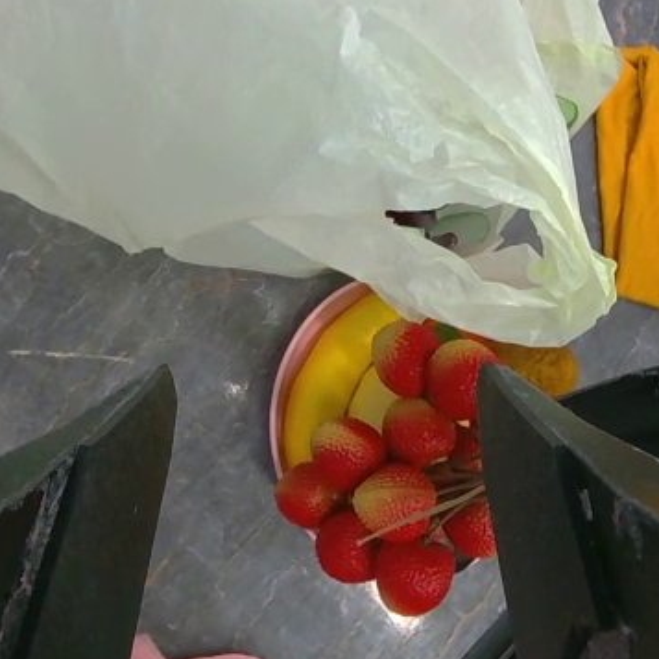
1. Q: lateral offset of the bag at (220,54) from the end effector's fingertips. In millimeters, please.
left: 34 mm
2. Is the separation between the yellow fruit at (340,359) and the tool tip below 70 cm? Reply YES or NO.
YES
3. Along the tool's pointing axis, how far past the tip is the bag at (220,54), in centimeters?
about 12.8 cm
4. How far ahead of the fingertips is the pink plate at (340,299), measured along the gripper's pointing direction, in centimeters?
about 21.2 cm
